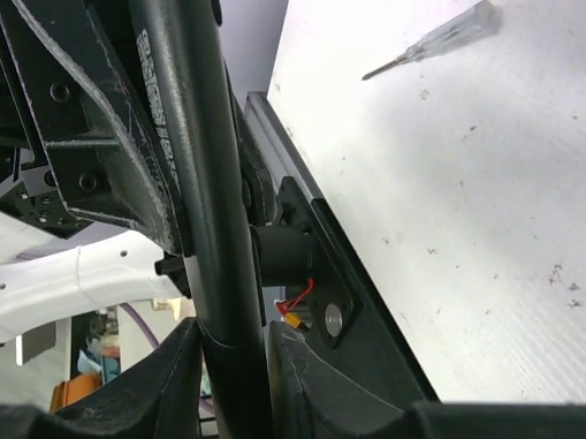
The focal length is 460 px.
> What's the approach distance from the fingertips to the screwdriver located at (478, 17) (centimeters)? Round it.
Around 17 centimeters.
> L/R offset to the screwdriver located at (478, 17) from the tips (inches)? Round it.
Right 5 inches.
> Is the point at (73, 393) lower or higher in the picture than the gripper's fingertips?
Lower.
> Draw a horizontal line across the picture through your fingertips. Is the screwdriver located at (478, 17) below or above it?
Above.
